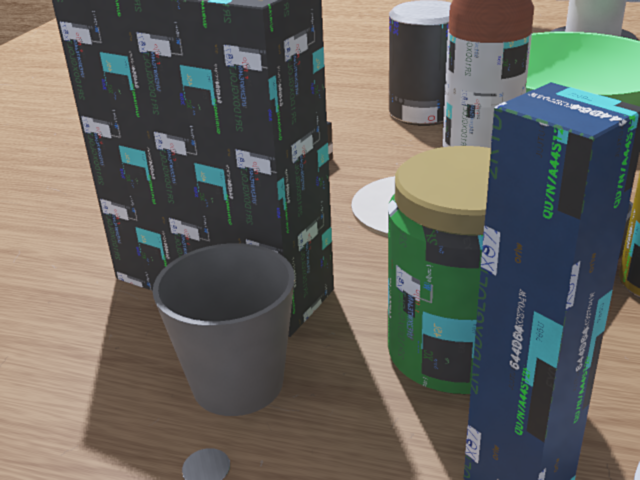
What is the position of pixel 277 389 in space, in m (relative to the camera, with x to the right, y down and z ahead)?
(-0.025, 0.088, 0.441)

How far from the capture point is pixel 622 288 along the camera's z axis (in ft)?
1.705

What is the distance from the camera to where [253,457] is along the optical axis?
406mm

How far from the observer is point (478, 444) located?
0.365 meters

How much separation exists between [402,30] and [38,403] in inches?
18.81

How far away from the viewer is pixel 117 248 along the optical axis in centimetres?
53.8

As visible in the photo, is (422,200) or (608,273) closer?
(608,273)

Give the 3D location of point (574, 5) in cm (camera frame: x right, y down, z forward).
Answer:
(29.0, -26.7, 85.5)

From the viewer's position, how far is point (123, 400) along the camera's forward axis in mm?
448

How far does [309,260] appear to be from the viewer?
1.602 ft

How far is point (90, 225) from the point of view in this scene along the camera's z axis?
627 millimetres

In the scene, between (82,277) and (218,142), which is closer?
(218,142)

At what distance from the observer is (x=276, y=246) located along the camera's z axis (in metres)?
0.455

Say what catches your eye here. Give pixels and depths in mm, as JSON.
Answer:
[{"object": "can", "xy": [418, 62], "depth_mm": 733}]

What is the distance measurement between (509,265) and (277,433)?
182 mm

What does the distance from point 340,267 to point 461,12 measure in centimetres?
23.4

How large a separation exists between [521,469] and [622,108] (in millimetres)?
172

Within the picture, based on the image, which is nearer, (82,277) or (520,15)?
(82,277)
